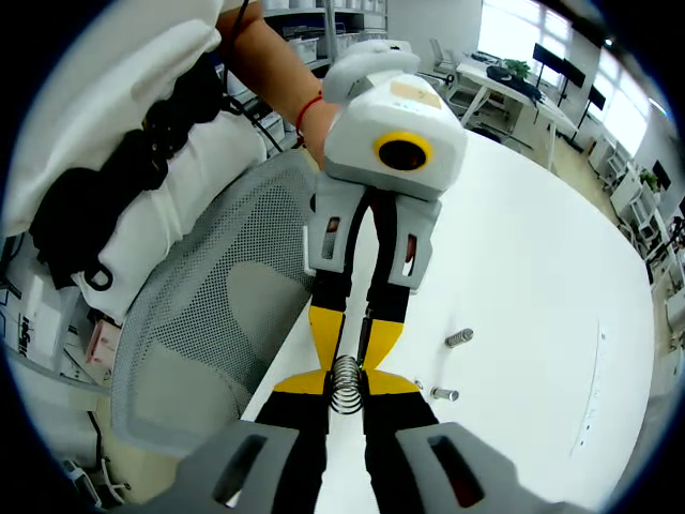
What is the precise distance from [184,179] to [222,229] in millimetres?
94

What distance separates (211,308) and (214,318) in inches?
0.57

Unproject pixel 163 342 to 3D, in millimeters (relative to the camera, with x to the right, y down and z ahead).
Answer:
(-215, 90, 188)

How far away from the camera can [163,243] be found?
15.9 centimetres

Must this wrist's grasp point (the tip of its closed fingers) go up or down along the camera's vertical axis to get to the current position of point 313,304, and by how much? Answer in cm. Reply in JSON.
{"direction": "up", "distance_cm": 3.8}

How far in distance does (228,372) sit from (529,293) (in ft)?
1.612

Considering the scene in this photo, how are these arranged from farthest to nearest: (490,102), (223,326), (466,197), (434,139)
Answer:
1. (490,102)
2. (466,197)
3. (223,326)
4. (434,139)

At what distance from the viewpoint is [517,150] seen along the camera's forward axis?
5.502 ft

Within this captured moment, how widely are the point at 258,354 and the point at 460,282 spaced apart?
0.332 metres

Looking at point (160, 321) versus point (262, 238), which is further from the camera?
point (262, 238)

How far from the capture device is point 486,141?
50.4 cm

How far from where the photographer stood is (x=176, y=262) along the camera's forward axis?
0.199 m

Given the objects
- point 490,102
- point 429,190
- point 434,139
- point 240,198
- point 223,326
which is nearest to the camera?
point 434,139

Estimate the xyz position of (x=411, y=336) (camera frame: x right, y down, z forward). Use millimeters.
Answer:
(86, 95, 282)

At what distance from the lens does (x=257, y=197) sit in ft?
0.845

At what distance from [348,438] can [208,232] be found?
11.91 inches

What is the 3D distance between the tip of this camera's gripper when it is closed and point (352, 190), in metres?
0.111

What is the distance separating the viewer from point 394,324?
13.7cm

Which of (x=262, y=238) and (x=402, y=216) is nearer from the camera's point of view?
(x=402, y=216)

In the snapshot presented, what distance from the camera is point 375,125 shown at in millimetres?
85

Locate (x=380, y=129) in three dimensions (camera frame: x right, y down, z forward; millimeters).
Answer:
(15, -60, 86)

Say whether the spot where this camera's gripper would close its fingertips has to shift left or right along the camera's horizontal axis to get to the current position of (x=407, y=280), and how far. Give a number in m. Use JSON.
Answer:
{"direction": "right", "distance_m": 0.034}

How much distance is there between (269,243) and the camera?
0.966ft

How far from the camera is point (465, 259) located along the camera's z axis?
1.085 ft

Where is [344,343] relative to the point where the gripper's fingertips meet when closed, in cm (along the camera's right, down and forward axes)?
(-0.7, 4.0, 15.8)

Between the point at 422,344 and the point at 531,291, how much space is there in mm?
229

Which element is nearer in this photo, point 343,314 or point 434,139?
point 434,139
